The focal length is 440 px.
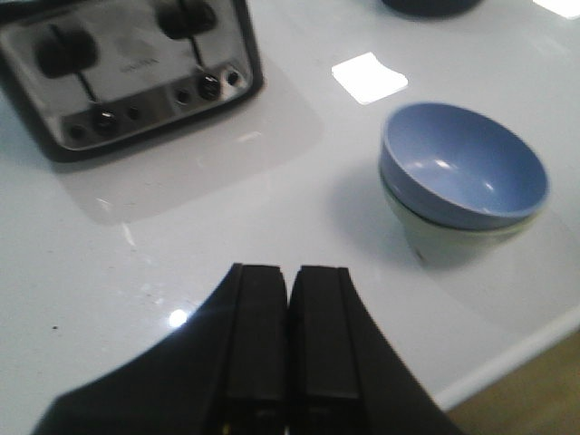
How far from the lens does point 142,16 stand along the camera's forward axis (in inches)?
16.38

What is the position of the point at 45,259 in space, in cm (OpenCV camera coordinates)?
(-22.6, 5.7, 41.4)

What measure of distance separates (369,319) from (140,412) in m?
0.048

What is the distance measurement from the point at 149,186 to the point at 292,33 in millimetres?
327

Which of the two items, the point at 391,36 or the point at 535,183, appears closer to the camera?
the point at 535,183

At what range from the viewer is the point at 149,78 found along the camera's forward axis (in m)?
0.458

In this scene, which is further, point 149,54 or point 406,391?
point 149,54

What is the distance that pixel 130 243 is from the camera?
418mm

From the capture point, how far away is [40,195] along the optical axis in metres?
0.472

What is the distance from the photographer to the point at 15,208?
46.1 cm

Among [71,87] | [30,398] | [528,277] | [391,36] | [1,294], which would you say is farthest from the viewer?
[391,36]

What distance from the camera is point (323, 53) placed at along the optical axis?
0.605m

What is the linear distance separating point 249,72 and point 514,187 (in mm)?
296

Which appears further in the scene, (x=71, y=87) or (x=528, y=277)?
(x=71, y=87)

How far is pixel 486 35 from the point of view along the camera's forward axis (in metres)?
0.595

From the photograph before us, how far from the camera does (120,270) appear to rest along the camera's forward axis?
399 millimetres

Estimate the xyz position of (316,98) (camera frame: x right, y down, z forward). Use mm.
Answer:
(32, -121, 542)

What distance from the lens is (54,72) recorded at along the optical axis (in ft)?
1.302

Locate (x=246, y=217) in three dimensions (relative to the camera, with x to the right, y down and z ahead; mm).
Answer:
(-43, 20, 426)

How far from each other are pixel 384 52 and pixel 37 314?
49.6 centimetres

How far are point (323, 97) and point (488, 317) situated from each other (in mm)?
313

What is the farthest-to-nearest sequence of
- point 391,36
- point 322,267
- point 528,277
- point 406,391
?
1. point 391,36
2. point 528,277
3. point 322,267
4. point 406,391

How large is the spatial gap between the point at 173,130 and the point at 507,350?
0.383 metres
